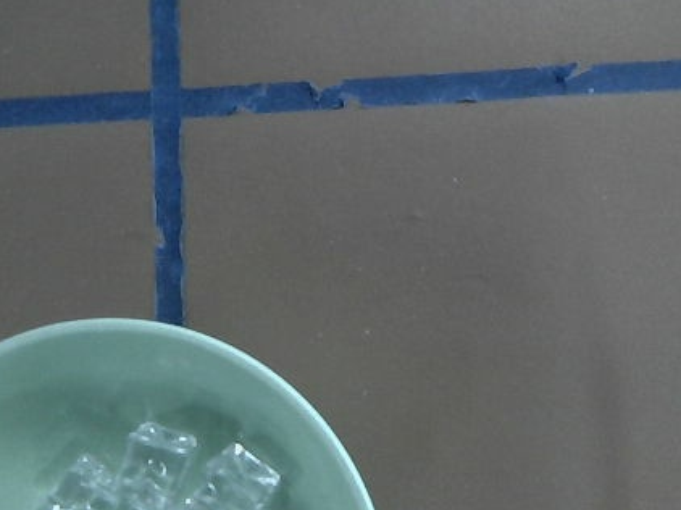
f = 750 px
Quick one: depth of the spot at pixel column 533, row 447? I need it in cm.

23.0 centimeters.

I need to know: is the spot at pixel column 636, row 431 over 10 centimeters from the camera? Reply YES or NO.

YES.

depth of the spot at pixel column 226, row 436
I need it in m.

0.225 meters.

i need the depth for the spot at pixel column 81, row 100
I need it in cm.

25.1 centimeters.

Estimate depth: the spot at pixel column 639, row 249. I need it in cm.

23.3 centimeters.

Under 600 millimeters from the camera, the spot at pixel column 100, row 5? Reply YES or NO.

YES.

